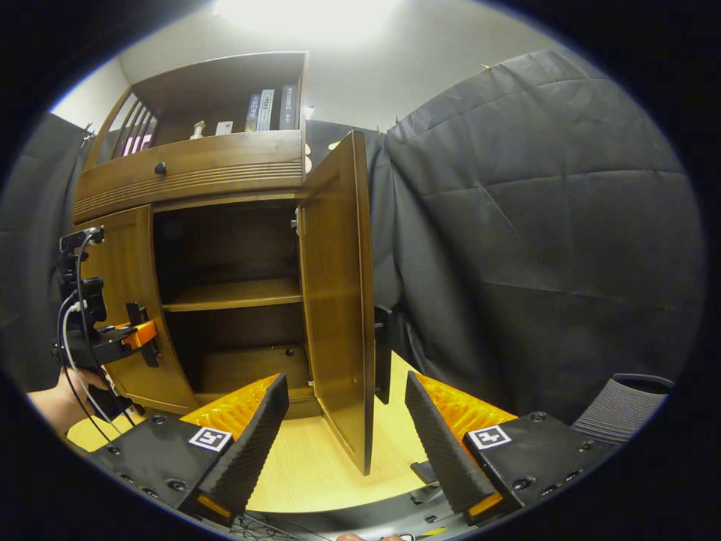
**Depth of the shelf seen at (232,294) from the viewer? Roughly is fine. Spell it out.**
forty-eight centimetres

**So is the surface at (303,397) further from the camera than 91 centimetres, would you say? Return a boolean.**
false

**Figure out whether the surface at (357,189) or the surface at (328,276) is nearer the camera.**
the surface at (357,189)

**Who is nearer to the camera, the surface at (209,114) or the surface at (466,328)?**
the surface at (209,114)

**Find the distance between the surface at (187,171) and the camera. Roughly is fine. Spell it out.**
thirty-three centimetres

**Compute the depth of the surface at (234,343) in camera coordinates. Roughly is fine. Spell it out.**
seventy-eight centimetres

